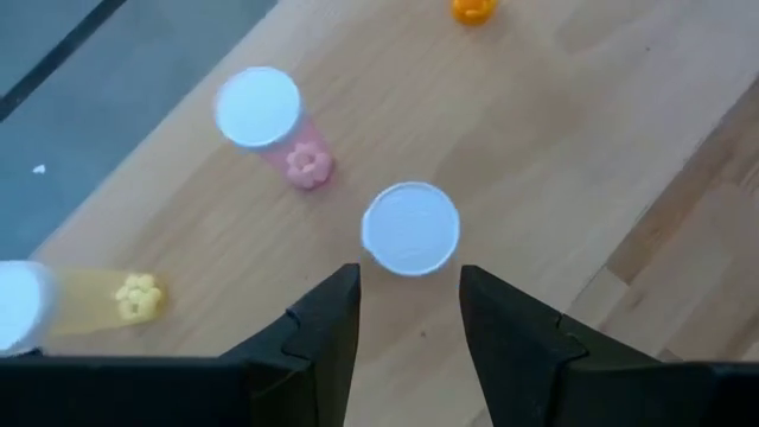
You point straight at the white-capped bottle located at [410, 228] after moving 0.002m left and 0.016m up.
To line the gripper up with the pink bottle located at [275, 125], it should move 0.042m left and 0.042m up.
The distance separating the yellow bottle located at [71, 300] from the fingertips is 0.111m.
The axial distance from the jaws to the pink bottle located at [275, 125] is 0.020m.
